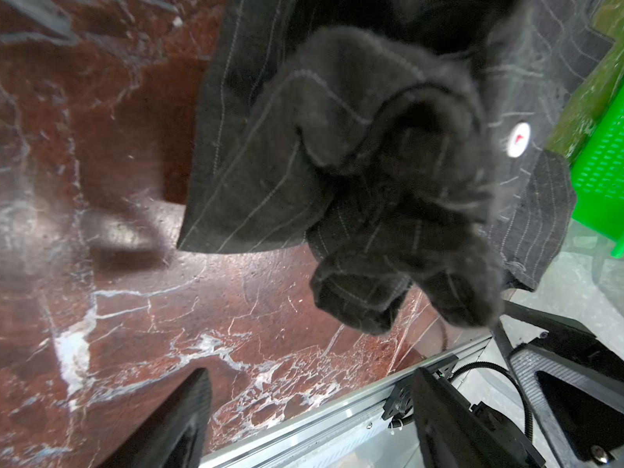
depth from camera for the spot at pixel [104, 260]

About 10.2 cm from the camera.

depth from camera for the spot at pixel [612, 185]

About 34.7 cm from the camera.

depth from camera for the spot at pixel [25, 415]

About 11.2 cm from the camera.

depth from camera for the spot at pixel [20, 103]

About 7.3 cm from the camera.

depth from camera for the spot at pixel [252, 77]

About 9.7 cm from the camera.

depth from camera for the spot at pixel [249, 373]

About 18.4 cm from the camera.

